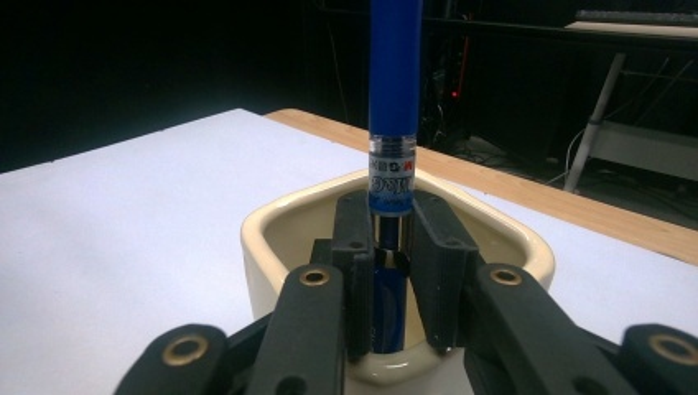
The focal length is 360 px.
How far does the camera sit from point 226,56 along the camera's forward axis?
1.210m

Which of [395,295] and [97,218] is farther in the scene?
[97,218]

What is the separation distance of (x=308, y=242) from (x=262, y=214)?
24 mm

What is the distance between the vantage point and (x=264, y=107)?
1393 mm

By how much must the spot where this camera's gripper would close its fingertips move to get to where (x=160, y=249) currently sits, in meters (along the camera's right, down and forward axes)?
(-0.153, 0.033, 0.160)

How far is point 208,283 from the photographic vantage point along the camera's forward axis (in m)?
0.242

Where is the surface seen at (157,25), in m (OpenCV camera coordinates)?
(-0.552, -0.494, 1.021)

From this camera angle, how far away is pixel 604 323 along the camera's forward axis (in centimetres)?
21.8

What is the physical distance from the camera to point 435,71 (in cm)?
175.8

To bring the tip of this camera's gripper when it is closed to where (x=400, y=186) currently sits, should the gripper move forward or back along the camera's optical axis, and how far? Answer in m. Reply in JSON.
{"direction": "back", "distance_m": 0.036}

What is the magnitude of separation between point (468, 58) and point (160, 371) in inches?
80.11

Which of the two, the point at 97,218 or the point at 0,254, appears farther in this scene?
the point at 97,218

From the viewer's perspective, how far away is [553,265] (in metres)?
0.105

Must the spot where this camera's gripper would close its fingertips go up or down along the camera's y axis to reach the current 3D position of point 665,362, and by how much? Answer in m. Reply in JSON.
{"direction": "down", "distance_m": 0.016}

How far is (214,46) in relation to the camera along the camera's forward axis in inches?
46.08

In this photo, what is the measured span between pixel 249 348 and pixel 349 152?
1.233 feet

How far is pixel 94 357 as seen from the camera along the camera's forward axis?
193 mm

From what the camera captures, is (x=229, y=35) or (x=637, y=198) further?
(x=637, y=198)

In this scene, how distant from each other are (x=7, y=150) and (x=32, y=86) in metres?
0.170

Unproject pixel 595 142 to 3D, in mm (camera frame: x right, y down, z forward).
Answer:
(955, -213, 1380)

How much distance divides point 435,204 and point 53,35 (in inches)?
44.94

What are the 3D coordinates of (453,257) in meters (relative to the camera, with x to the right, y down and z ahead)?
(0.020, 0.012, 0.070)

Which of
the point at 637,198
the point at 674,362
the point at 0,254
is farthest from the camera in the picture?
the point at 637,198

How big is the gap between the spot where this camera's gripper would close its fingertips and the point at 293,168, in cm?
28.9

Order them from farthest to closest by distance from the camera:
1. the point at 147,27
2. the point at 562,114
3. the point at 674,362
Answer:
the point at 562,114, the point at 147,27, the point at 674,362

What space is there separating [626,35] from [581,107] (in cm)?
77.2

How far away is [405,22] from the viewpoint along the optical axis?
0.065 meters
